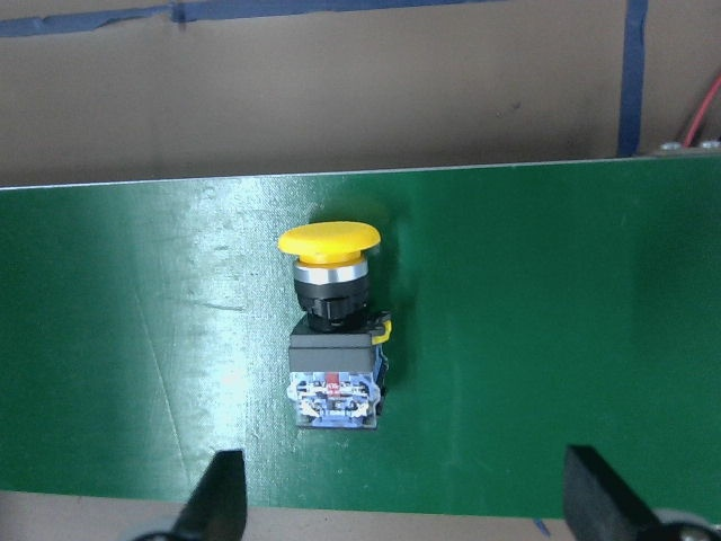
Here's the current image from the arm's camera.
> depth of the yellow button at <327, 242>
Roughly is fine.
I'd estimate 0.19 meters.
